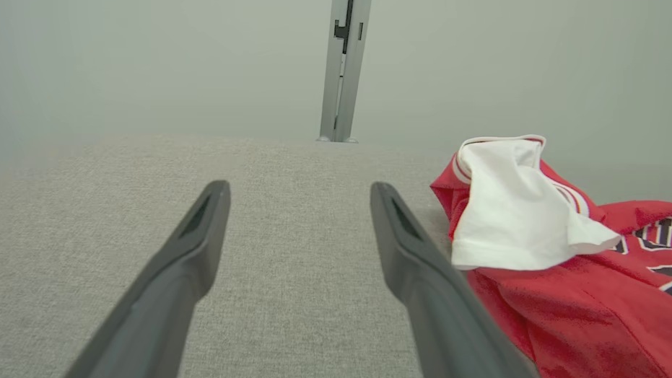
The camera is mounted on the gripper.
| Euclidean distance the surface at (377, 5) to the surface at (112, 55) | 569 millimetres. |
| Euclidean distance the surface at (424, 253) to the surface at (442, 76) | 801 millimetres. |
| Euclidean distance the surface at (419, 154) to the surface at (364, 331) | 302 millimetres. |
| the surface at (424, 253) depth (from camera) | 82 millimetres. |
